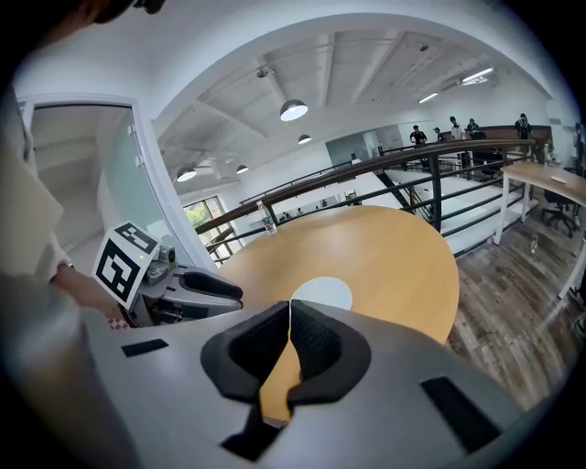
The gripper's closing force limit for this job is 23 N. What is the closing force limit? The closing force limit is 23 N.
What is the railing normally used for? Keeping people from falling
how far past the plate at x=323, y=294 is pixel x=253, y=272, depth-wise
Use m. 0.233
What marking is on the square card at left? A black and white marker pattern
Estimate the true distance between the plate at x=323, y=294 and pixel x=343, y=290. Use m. 0.050
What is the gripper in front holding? The gripper isn't holding anything.
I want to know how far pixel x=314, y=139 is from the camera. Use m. 5.329
